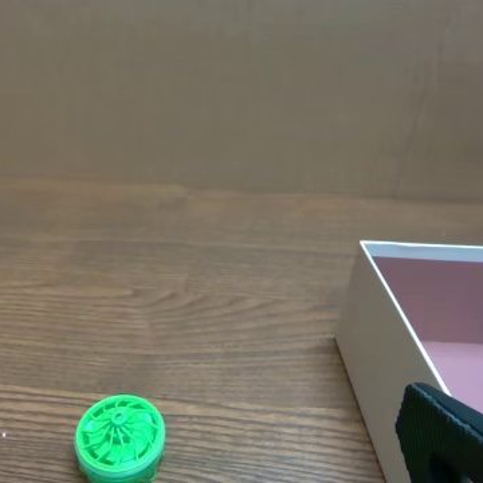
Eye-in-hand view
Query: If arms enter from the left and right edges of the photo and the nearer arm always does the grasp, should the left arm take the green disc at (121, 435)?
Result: yes
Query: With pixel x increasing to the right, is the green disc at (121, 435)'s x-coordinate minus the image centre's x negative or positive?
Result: negative
